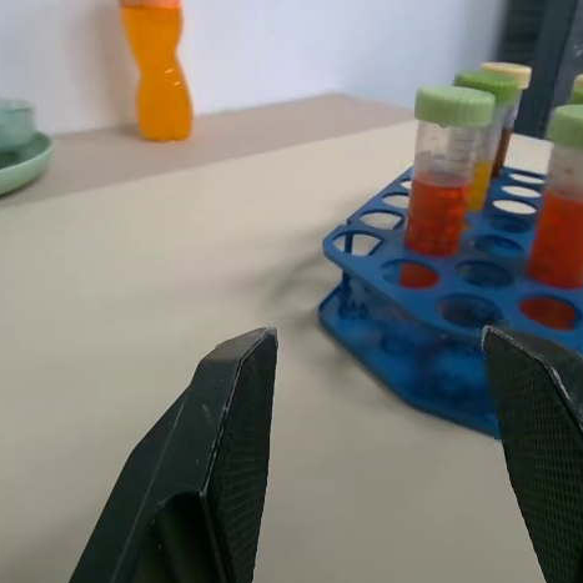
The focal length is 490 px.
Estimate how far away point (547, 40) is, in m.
1.021
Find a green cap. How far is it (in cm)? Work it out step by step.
Location: (447, 106)
Opposite edges: (416, 105), (492, 107)
Size in pixels = √((492 − 416)² + (107 − 105)²) = 76 px
True size ≈ 3.4 cm
Distance = focal length × true size ÷ size in pixels = 490 × 3.4 ÷ 76 = 21.9 cm
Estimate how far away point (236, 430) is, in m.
0.071
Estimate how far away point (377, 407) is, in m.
0.220
